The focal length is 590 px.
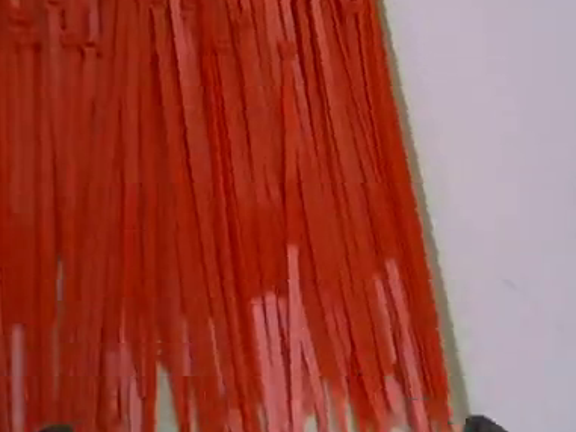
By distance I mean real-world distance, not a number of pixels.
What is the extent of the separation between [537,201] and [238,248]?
0.613 feet

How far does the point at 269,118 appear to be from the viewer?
0.328m

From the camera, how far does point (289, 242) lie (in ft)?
1.002

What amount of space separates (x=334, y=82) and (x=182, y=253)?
132 mm

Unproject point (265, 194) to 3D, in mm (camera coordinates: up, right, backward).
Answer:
(11, -12, -312)

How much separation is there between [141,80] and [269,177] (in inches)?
3.41

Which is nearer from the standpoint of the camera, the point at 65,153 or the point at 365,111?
the point at 65,153

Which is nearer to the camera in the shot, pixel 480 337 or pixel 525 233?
pixel 480 337

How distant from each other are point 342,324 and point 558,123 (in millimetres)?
201

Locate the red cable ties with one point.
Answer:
(148, 218)

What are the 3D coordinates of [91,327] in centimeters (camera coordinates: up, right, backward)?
(-5.3, -9.3, -27.4)

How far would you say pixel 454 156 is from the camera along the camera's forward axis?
14.02 inches

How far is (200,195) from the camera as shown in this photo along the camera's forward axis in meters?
0.302

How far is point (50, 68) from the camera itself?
0.998 feet

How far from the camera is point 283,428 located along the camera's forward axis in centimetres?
28.2

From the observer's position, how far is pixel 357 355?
29.8cm

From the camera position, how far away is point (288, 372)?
0.954 ft

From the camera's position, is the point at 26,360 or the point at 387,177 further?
the point at 387,177
